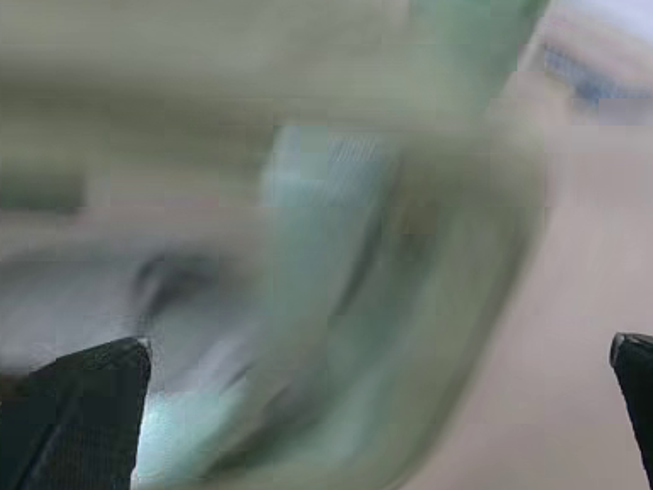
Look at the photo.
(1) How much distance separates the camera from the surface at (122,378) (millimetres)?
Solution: 88 mm.
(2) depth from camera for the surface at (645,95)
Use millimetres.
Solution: 540 mm.
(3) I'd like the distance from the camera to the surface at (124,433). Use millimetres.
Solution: 88 mm.
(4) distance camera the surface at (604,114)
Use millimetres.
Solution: 499 mm.
